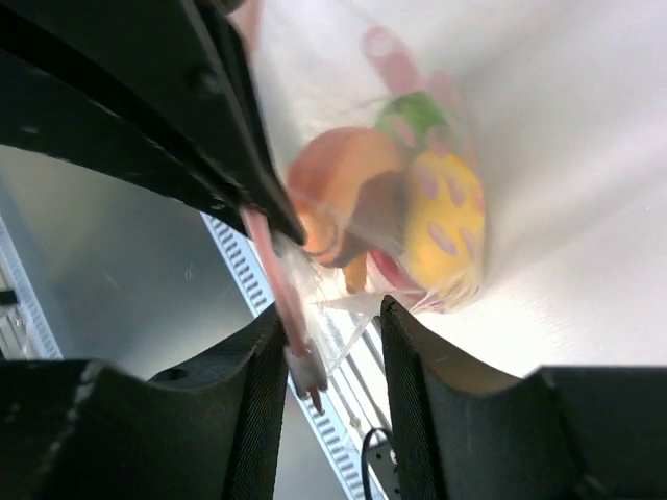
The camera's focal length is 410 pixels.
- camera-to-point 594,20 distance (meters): 0.370
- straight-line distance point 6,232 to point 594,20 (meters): 0.858
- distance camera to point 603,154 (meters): 0.371
